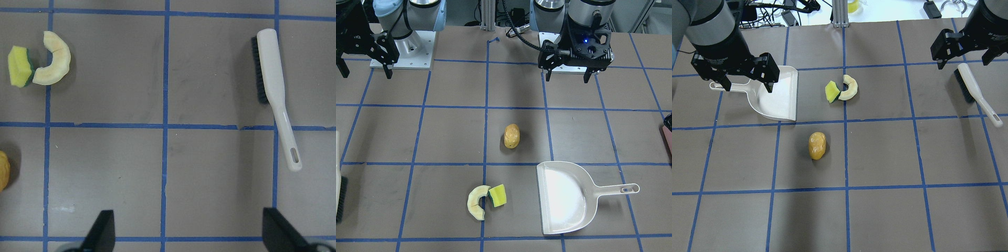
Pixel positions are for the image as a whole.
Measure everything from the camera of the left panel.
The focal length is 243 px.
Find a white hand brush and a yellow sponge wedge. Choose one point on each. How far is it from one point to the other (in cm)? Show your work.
White hand brush: at (275, 90), depth ≈ 46.3 cm
Yellow sponge wedge: at (19, 66), depth ≈ 46.7 cm
Gap across the image ≈ 49.5 cm
Depth gap = 46.7 - 46.3 = 0.4 cm
Total distance = sqrt(gap across the image^2 + depth gap^2) = sqrt(49.5^2 + 0.4^2) = 49.5 cm
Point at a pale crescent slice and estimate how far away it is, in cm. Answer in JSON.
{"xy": [62, 59], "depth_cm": 48.1}
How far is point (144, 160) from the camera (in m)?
0.509
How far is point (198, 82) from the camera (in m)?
0.512
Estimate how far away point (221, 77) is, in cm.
51.4
